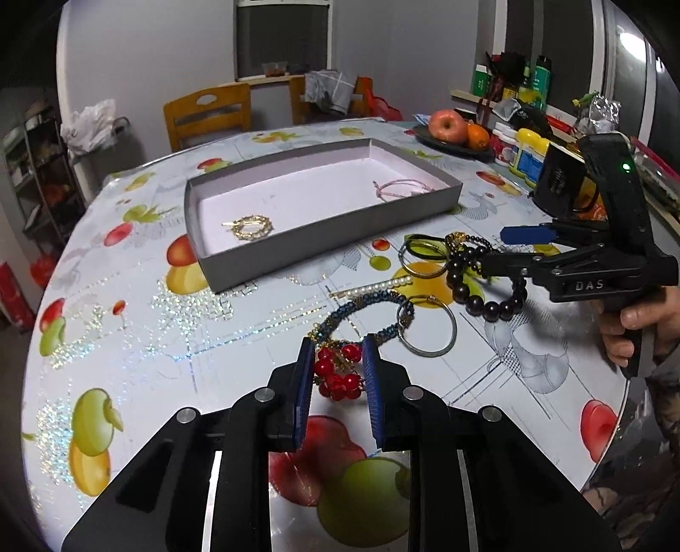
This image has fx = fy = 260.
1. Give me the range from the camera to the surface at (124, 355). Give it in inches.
5.7 inches
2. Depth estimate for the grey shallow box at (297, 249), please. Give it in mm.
209 millimetres
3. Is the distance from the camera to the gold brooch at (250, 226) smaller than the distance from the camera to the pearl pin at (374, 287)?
No
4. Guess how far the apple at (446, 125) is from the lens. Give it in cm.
44.5 centimetres
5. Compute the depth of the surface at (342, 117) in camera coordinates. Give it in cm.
112.8 centimetres
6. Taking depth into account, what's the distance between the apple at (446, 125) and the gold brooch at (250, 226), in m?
0.457 metres
